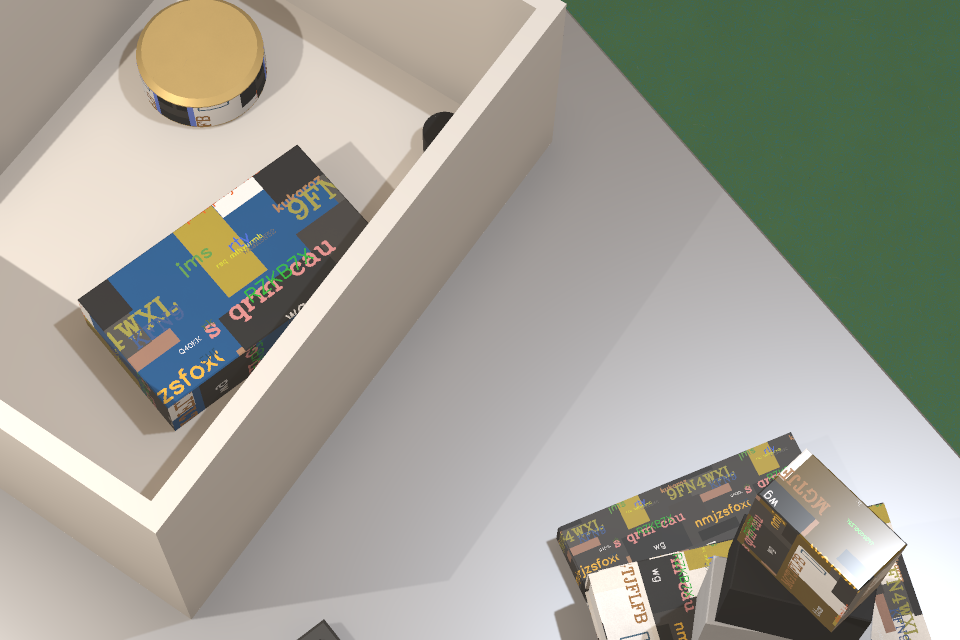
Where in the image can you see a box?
(223, 286)

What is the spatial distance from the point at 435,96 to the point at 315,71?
8.4 centimetres

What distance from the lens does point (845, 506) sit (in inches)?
38.42

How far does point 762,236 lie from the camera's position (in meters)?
1.34

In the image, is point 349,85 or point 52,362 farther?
point 349,85

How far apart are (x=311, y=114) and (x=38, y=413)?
0.27 meters

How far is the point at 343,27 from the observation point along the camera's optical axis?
1.38 meters

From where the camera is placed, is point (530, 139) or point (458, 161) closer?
point (458, 161)

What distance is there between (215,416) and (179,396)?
4.4cm

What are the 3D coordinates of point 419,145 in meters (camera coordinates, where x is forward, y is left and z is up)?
(1.358, 0.041, 0.117)

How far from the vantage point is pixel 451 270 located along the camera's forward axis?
131.7cm

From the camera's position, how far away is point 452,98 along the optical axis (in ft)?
4.50

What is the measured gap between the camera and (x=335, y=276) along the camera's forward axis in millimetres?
1134

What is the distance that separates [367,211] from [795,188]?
1023 millimetres

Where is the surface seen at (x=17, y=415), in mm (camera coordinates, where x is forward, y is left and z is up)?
(1097, 251, -52)

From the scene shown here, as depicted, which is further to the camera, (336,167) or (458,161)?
(336,167)

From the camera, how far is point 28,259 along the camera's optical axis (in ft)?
4.33

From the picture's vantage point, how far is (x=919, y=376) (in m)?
2.17
